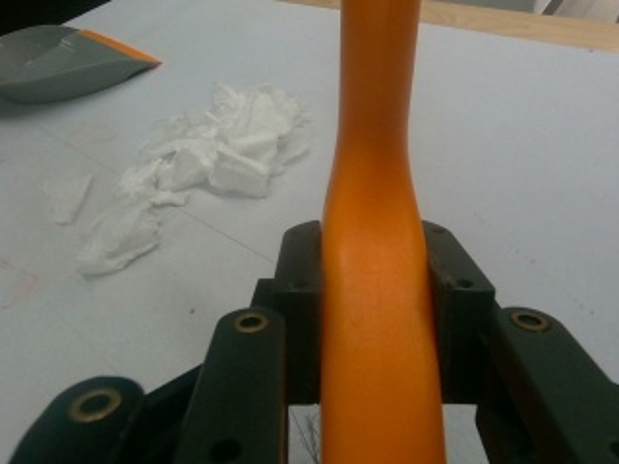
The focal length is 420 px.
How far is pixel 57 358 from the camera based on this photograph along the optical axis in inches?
8.63

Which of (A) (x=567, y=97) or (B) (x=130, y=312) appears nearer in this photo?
(B) (x=130, y=312)

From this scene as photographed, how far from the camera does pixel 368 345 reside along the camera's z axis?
76 millimetres

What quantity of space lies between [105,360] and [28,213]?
0.154m

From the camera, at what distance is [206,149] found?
288 millimetres

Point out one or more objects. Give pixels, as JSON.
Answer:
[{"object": "handle", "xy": [378, 194]}]

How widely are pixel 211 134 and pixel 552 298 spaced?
236 mm

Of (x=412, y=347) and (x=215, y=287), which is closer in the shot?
(x=412, y=347)

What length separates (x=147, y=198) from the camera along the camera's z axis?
28.1cm

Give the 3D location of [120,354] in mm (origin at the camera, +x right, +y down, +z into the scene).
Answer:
(-95, 62, 215)

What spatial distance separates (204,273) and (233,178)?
6.9cm

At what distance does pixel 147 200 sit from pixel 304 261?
220mm

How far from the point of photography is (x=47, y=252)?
27.4cm

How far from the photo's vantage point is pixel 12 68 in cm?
46.0

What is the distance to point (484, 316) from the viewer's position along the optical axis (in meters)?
0.075

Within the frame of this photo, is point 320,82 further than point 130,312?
Yes

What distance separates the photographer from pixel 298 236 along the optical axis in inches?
4.03

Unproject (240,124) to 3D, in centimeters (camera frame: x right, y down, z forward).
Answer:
(-4.8, -7.5, 29.4)
